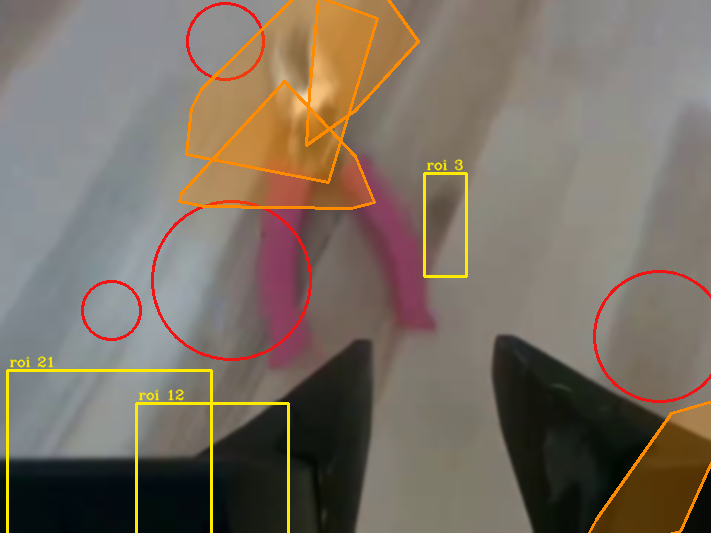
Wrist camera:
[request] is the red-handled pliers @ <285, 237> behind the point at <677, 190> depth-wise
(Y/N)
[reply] N.
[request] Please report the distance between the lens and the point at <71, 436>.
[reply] ~18.2 cm.
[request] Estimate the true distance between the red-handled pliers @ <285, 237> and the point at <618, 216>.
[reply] ~17.3 cm.
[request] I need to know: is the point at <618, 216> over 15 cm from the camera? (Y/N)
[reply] Y.
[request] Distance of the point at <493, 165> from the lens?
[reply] ~23.6 cm.
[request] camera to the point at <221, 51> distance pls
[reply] ~22.3 cm.
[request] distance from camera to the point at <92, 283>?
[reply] ~19.5 cm.
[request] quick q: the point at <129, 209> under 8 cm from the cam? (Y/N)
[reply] N.
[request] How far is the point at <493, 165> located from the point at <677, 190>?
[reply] ~11.2 cm.
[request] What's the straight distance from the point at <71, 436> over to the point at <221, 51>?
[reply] ~17.1 cm.
